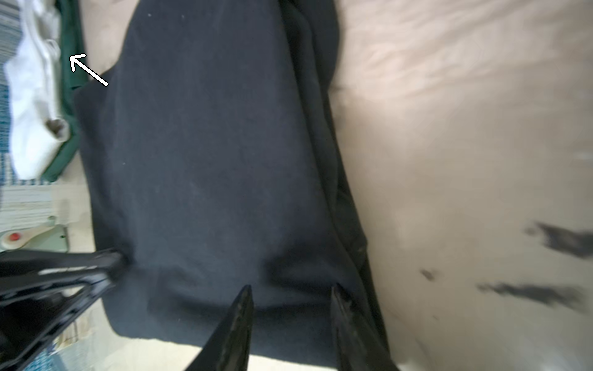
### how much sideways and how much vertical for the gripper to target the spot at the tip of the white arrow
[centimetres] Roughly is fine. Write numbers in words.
left thirty-two centimetres, up ten centimetres

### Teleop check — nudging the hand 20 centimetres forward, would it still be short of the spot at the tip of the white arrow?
yes

